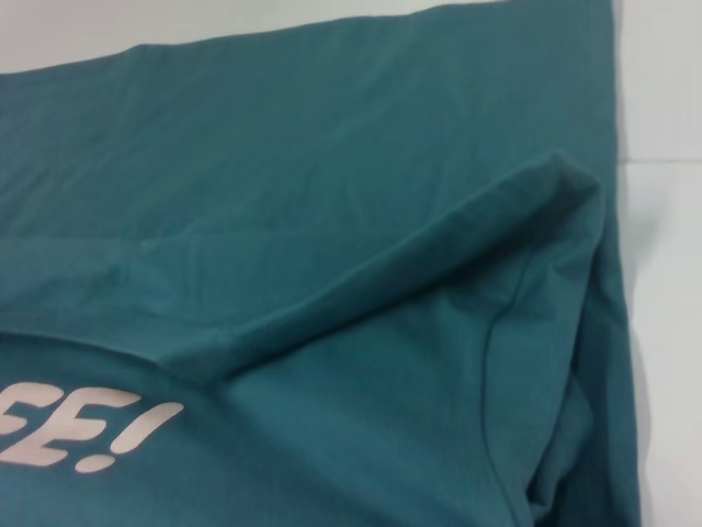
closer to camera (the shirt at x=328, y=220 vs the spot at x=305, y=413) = the spot at x=305, y=413
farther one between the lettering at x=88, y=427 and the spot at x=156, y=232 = the spot at x=156, y=232
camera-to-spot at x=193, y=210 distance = 39.3 centimeters
